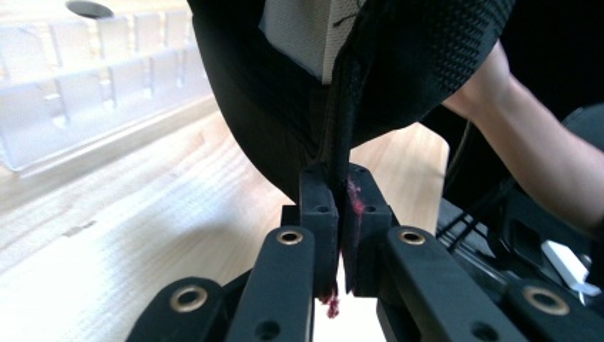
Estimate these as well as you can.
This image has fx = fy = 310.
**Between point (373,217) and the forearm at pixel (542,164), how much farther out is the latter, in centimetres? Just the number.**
22.9

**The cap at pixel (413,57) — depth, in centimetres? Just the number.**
7.9

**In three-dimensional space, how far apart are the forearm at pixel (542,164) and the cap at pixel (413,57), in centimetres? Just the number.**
31.3

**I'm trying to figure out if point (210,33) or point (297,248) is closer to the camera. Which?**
point (297,248)

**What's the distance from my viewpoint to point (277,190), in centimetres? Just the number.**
30.2

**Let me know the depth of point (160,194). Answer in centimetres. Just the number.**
25.0

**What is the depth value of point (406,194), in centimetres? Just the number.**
38.4

